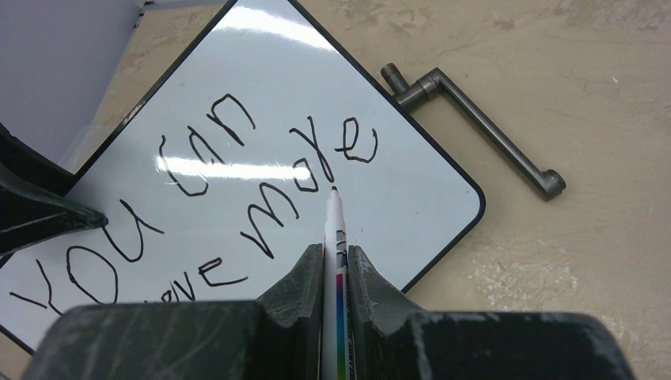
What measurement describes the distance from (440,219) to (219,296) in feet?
0.737

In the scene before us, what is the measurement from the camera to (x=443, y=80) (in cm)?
38.9

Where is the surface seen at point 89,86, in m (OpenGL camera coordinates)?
(-0.520, 0.222, -0.699)

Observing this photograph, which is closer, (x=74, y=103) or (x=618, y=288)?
(x=618, y=288)

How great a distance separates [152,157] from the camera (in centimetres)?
31.8

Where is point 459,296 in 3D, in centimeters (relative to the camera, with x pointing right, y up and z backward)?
(11.7, -10.1, -34.0)

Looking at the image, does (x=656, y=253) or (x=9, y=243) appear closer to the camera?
(x=9, y=243)

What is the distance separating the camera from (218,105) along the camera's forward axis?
1.035 ft

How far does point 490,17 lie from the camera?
0.419 meters

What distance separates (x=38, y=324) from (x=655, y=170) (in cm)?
60.0

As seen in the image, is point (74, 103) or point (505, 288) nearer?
point (505, 288)

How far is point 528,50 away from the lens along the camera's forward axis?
38.9 centimetres

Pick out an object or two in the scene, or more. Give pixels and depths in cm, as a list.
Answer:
- grey metal crank (493, 132): 35.1 cm
- marker (333, 233): 15.0 cm

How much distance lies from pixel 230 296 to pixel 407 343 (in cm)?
32.2

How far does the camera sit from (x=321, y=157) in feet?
1.056

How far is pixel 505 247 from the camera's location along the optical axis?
1.110ft

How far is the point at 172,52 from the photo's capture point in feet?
2.088
